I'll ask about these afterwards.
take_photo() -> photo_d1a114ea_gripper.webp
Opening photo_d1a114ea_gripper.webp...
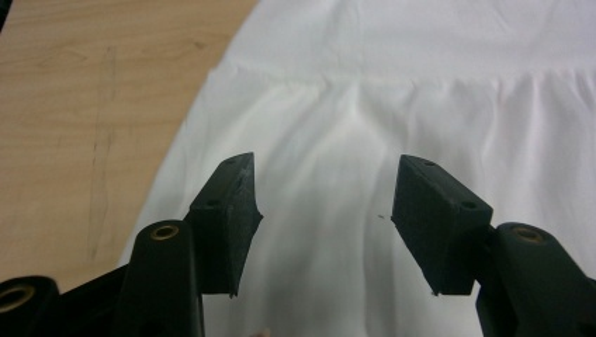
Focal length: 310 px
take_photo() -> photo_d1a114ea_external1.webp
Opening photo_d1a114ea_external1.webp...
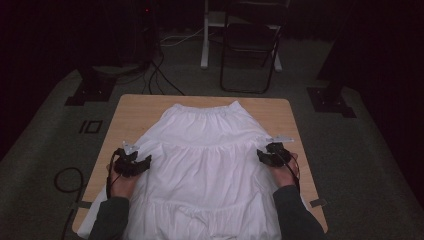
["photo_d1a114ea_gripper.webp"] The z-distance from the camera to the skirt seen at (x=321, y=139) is 18 cm.
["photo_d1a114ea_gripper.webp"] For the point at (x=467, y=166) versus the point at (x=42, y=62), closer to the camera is the point at (x=467, y=166).
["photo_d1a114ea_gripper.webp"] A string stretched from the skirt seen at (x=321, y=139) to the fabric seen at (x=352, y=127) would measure 2 cm.
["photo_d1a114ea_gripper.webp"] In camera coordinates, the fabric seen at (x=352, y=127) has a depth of 18 cm.
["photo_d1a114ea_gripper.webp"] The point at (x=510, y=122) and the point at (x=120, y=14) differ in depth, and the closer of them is the point at (x=510, y=122).
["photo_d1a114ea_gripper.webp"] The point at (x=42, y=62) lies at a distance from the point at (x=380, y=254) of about 26 cm.
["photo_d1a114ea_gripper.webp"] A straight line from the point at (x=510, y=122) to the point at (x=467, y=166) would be 4 cm long.
